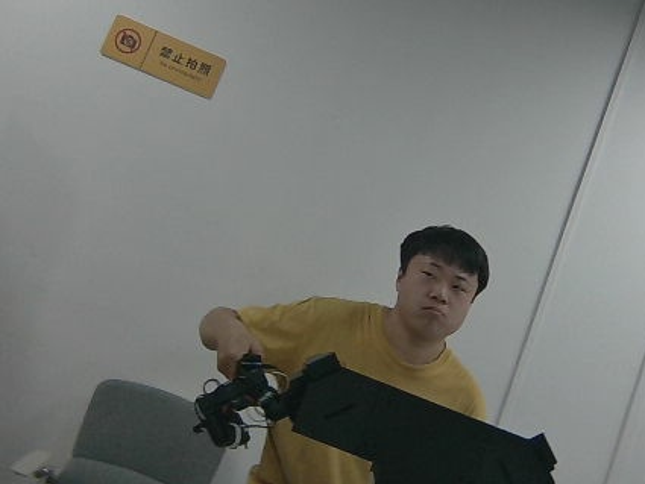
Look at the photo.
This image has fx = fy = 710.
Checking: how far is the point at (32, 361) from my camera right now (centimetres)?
Estimated at 234.9 cm.

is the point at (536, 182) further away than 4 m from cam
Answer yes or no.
No.

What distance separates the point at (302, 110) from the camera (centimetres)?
The point at (302, 110) sits about 241.0 cm away.

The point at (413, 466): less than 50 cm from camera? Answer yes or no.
No.

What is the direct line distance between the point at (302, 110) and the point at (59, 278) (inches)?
The distance is about 38.1 in.

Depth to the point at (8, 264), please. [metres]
The point at (8, 264) sits about 2.355 m away.

